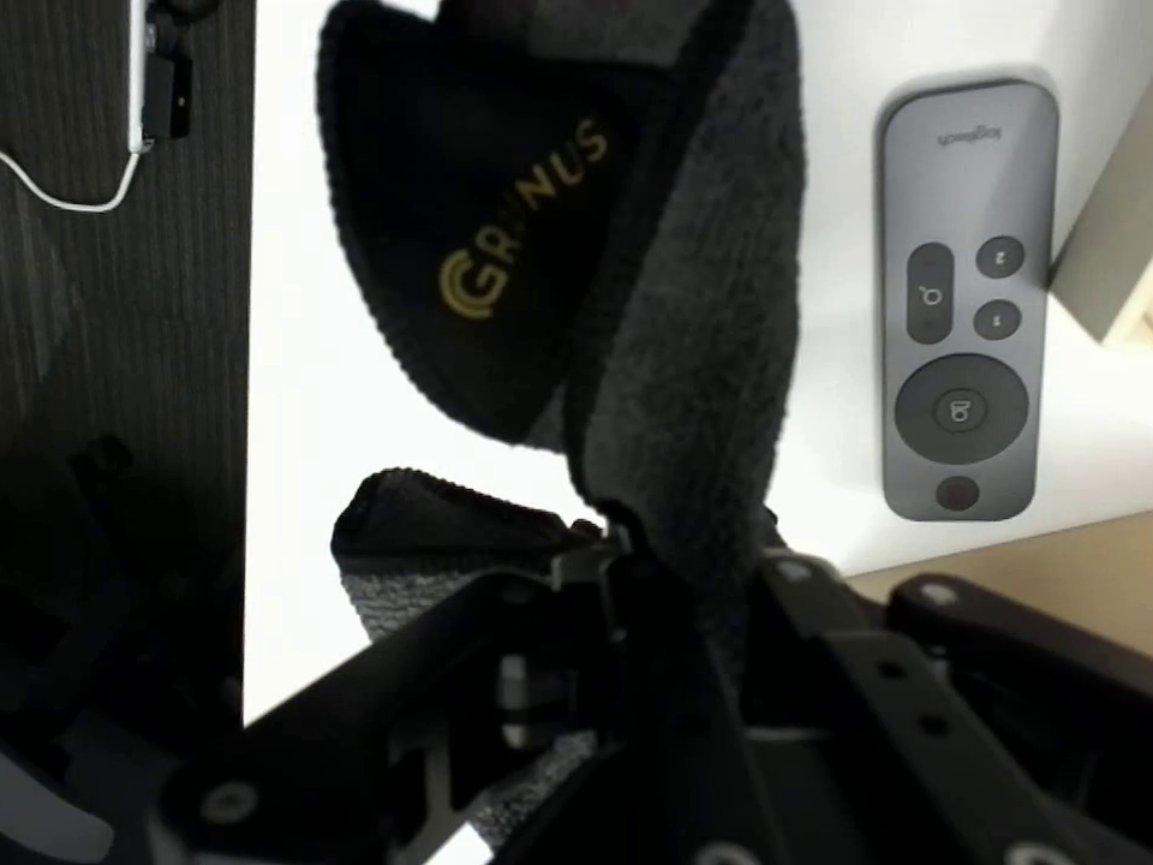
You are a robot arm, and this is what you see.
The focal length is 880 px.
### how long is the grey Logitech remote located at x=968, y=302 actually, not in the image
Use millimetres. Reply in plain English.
At its longest, the grey Logitech remote located at x=968, y=302 measures roughly 143 mm.

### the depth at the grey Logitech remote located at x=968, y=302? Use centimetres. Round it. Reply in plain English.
The grey Logitech remote located at x=968, y=302 appears at a camera distance of 28 cm.

